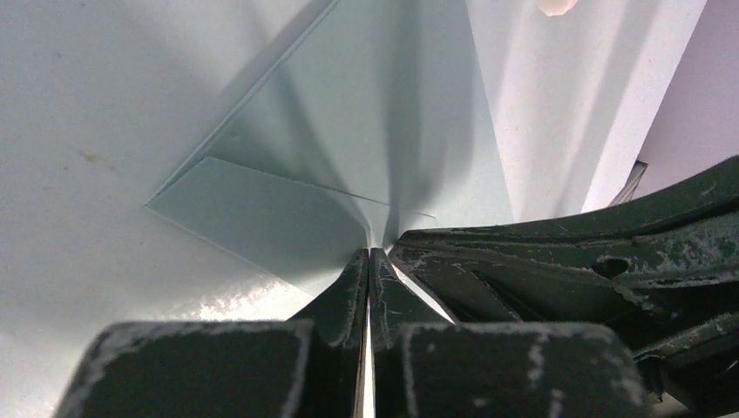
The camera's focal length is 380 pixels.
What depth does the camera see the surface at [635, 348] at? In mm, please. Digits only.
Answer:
116
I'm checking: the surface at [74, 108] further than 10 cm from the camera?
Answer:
Nope
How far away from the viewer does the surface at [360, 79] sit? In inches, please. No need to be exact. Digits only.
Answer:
4
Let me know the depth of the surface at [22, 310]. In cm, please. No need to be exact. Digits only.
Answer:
8
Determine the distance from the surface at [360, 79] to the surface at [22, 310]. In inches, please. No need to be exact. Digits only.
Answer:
4
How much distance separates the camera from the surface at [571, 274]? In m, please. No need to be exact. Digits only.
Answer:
0.12
